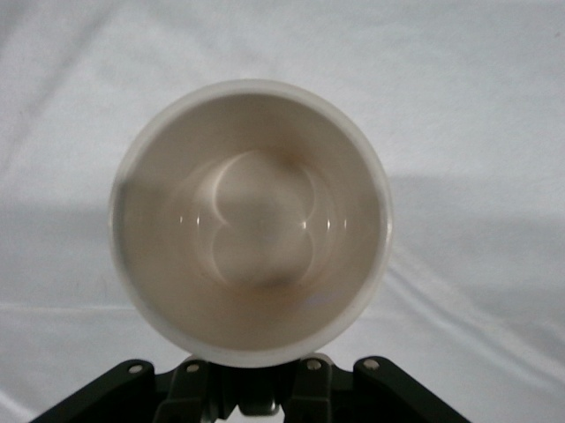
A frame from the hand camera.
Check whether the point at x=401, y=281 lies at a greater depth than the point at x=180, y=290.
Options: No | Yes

Yes

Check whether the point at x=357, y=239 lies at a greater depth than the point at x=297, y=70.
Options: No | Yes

No

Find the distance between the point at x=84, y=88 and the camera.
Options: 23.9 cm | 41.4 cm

23.9 cm

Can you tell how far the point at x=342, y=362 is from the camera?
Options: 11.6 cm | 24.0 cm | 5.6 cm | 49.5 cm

24.0 cm

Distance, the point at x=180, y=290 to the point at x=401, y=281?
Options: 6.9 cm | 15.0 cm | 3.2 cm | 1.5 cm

15.0 cm

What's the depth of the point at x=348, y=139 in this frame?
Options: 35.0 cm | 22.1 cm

22.1 cm

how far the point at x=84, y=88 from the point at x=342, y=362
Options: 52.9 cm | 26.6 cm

26.6 cm

